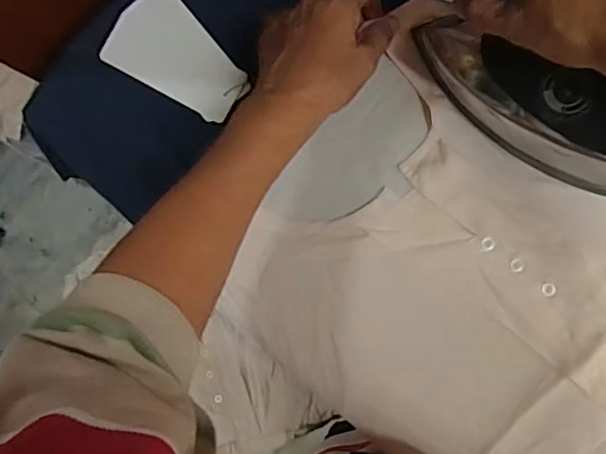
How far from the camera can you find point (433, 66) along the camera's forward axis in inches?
15.96

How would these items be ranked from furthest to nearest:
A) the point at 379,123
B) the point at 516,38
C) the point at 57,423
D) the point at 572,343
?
the point at 379,123 → the point at 572,343 → the point at 516,38 → the point at 57,423

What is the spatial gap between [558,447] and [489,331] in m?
0.093

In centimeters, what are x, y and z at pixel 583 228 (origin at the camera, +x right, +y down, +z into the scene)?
(20.4, 0.0, 36.9)

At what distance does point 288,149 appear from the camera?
1.152 feet

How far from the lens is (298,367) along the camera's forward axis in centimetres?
41.3

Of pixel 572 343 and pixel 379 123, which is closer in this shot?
pixel 572 343

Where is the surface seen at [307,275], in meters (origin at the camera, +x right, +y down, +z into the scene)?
(0.005, 0.037, 0.410)

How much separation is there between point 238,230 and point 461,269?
163mm

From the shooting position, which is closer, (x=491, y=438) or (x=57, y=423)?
(x=57, y=423)

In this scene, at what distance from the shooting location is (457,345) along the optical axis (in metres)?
0.381

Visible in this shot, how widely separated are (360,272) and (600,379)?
188mm

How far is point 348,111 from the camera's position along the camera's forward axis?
423 mm

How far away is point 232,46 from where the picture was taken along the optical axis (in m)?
0.452

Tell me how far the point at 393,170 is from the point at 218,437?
0.495 m

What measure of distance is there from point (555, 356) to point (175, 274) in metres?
0.259

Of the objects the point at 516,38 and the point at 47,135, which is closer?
the point at 516,38

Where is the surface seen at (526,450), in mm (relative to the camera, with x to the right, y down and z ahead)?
(157, 158, 358)

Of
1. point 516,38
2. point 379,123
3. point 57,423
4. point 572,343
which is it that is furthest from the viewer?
point 379,123

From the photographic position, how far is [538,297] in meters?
0.369

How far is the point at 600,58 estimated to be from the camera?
235 mm

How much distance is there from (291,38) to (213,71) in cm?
10.7

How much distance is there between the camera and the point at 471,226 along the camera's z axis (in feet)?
1.265
